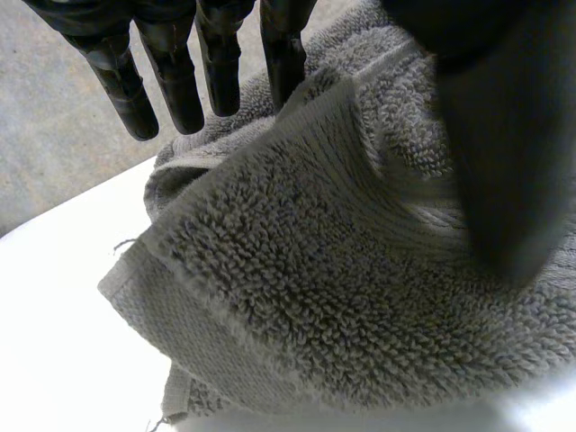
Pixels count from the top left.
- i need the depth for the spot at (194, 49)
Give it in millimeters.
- 578 millimeters
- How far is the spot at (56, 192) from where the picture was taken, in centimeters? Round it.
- 59 centimeters
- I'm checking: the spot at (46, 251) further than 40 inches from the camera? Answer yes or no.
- no
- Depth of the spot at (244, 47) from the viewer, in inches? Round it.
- 24 inches
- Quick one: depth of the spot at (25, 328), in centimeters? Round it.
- 34 centimeters
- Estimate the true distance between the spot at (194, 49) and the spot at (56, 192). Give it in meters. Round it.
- 0.33 meters
